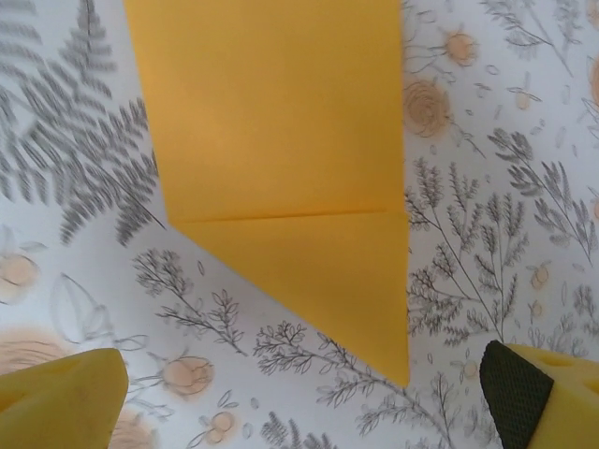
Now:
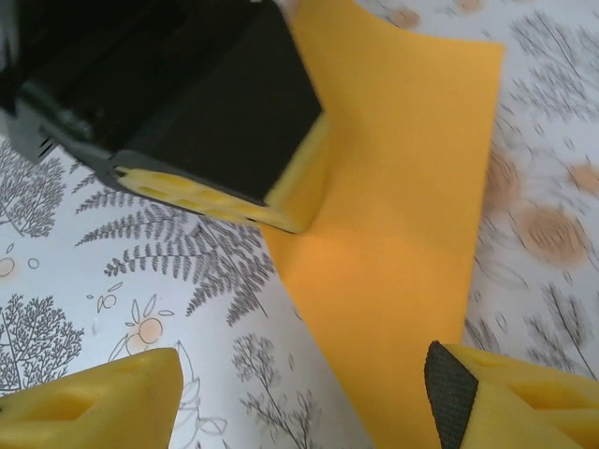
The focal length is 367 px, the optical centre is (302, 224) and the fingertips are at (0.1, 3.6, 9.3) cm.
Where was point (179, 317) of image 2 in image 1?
[54, 248]
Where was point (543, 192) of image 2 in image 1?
[422, 63]
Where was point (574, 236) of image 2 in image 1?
[441, 108]
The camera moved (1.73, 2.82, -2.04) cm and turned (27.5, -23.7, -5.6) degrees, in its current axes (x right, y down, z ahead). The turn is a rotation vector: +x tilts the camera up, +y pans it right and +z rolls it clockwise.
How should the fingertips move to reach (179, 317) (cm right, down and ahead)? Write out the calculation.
In image 1: (54, 248)
Lens distortion: small
Without the rotation = (54, 248) rotated by (-27.5, 23.7, 5.6) degrees = (209, 408)
Shift in y = 408 − 317 = 91 px
Pixels from centre = 408 − 224 = 184 px
Depth = (focal length × move down − pixels from centre × move ahead) ÷ shift = (367 × 2.82 − 184 × (-2.04)) ÷ 91 = (1034.94 − (-375.36)) ÷ 91 = 1410.3 ÷ 91 = 15.5 cm
Right of the camera = (x − centre x) × depth ÷ focal length = (179 − 302) × 15.5 ÷ 367 = -5.2 cm
Down from the camera = (y − centre y) × depth ÷ focal length = (317 − 224) × 15.5 ÷ 367 = 3.9 cm
From the fingertips = (right, down, depth) − fingertips = (-5.2, 3.9, 15.5) − (0.1, 3.6, 9.3) = (-5.3, 0.3, 6.2) cm
Between the fingers? no
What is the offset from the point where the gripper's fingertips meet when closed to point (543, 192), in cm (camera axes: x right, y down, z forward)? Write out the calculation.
In image 1: (422, 63)
Lens distortion: small
Without the rotation = (422, 63) rotated by (-27.5, 23.7, 5.6) degrees = (619, 257)
Shift in x = 619 − 543 = 76 px
Pixels from centre = 619 − 302 = 317 px
Depth = (focal length × move right − pixels from centre × move ahead) ÷ shift = (367 × 1.73 − 317 × (-2.04)) ÷ 76 = (634.91 − (-646.68)) ÷ 76 = 1281.59 ÷ 76 = 16.9 cm
Right of the camera ≈ 11.3 cm
Down from the camera ≈ -1.5 cm
From the fingertips = (right, down, depth) − fingertips = (11.3, -1.5, 16.9) − (0.1, 3.6, 9.3) = (11.2, -5.1, 7.6) cm
Between the fingers? no
